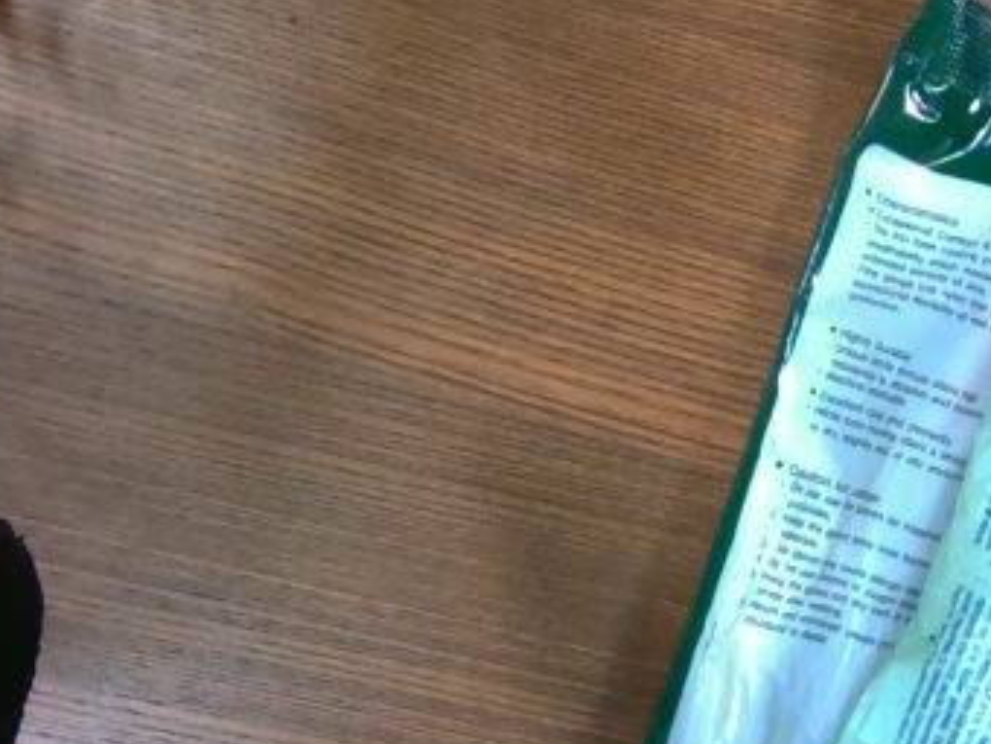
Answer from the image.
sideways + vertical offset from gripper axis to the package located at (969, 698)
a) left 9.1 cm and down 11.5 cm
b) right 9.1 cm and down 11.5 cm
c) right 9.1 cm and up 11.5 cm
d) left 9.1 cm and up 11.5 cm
b
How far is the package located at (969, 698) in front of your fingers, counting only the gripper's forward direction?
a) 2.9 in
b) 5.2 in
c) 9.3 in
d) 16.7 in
a
